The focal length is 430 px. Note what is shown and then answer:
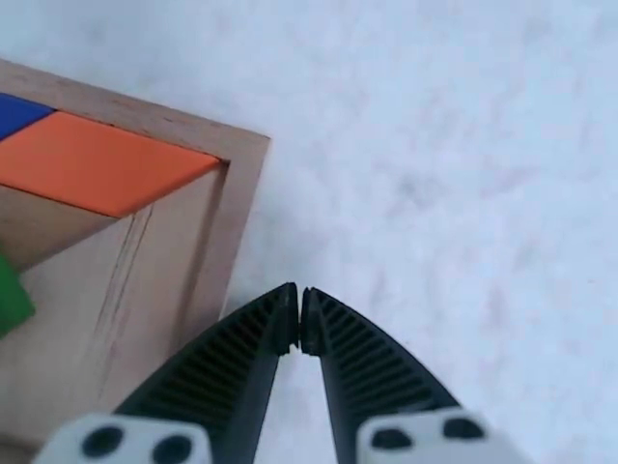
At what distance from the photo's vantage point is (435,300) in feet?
0.433

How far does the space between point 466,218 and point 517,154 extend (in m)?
0.025

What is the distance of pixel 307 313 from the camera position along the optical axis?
4.43 inches

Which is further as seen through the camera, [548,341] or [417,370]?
[548,341]

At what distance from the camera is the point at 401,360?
94 millimetres

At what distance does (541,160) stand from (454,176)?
0.027m

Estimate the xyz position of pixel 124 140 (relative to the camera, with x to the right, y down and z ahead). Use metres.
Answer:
(-0.055, -0.026, 0.124)

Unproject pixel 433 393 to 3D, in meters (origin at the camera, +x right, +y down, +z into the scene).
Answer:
(0.022, 0.031, 0.084)

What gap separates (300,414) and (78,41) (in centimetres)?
13.0

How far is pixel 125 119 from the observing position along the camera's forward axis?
124 millimetres

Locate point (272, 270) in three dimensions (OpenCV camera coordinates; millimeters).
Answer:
(-14, 11, 131)

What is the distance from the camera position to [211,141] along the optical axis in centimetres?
12.5

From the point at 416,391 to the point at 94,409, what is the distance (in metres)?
0.098

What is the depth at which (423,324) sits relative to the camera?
0.132 metres

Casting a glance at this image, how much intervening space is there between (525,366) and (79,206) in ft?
0.456

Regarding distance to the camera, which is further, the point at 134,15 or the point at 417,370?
the point at 134,15

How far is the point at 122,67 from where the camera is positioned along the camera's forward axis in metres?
0.131

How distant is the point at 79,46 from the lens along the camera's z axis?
13.1cm

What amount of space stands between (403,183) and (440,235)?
0.064 feet

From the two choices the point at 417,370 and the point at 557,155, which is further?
the point at 557,155

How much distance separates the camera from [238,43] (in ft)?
0.434
